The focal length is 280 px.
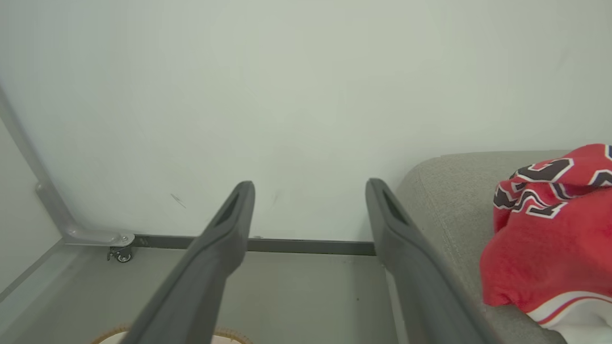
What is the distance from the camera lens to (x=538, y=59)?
17.63 inches

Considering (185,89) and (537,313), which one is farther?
(185,89)

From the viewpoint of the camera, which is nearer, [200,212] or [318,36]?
[318,36]

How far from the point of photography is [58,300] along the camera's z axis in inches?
25.99

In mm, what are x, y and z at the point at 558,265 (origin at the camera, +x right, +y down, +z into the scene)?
(176, 66, 194)

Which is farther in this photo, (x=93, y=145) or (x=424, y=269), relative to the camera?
(x=93, y=145)

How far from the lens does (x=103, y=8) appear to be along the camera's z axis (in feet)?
1.578

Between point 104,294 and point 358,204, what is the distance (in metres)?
0.676

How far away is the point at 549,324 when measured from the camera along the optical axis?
0.215 meters

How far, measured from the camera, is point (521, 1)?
1.346 feet

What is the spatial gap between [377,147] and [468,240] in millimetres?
279

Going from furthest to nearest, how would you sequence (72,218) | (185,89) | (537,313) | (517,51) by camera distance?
(72,218)
(185,89)
(517,51)
(537,313)

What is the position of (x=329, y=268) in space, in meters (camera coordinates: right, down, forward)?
(0.061, 0.245, 0.713)

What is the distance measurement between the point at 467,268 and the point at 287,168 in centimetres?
40.0

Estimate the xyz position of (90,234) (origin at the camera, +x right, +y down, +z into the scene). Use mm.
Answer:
(-594, 173, 733)

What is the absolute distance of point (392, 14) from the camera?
44.0 centimetres

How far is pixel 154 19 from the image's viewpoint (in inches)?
19.03

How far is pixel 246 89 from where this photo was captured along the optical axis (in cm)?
53.2

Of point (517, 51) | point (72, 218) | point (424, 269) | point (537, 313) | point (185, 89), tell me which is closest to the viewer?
point (424, 269)

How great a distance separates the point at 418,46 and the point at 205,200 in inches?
22.20

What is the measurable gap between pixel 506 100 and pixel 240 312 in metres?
0.673

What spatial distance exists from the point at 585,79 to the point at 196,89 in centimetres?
67.8

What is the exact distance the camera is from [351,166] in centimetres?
59.5
